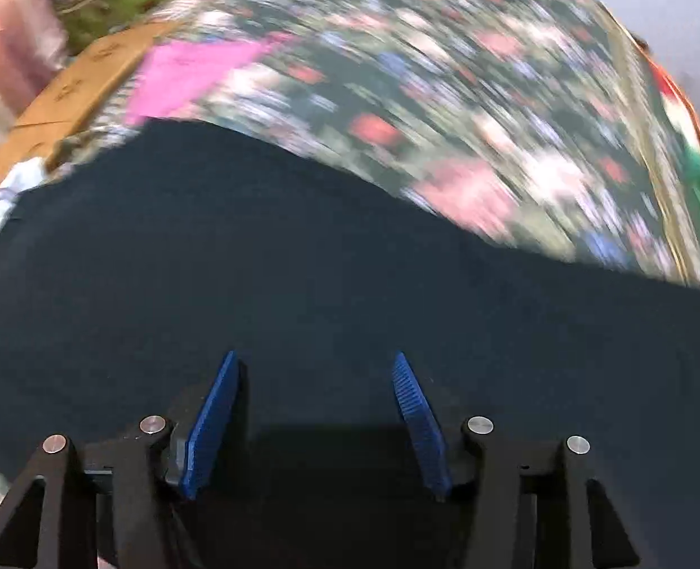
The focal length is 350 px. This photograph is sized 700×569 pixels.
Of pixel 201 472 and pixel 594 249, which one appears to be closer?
pixel 201 472

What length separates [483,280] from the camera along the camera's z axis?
0.505ft

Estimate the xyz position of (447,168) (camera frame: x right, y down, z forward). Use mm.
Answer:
(66, -77, 219)

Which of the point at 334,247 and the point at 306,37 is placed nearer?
the point at 334,247

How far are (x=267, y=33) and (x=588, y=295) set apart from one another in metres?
0.525

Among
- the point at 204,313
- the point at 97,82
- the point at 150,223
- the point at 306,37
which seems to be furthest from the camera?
the point at 97,82

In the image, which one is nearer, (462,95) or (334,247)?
(334,247)

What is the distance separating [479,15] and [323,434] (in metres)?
0.509

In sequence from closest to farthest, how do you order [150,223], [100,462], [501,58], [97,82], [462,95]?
1. [100,462]
2. [150,223]
3. [462,95]
4. [501,58]
5. [97,82]

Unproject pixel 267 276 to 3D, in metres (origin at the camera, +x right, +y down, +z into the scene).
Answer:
(-0.035, -0.003, 0.147)

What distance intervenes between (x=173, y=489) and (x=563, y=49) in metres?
0.495

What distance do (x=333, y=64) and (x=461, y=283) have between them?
212 millimetres

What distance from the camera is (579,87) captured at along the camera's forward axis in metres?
0.264

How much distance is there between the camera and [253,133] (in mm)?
231

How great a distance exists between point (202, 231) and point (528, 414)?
6.78 inches

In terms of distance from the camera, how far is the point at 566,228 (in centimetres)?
18.8

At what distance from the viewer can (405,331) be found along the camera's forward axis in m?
0.138

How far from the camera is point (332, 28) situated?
26.7 centimetres

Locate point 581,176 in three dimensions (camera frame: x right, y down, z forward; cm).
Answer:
(17.2, -7.6, 20.6)

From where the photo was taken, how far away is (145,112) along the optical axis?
0.343 metres

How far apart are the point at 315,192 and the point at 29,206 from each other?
31.8 centimetres

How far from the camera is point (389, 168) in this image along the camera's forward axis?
0.215 metres

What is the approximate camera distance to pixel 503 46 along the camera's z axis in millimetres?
311
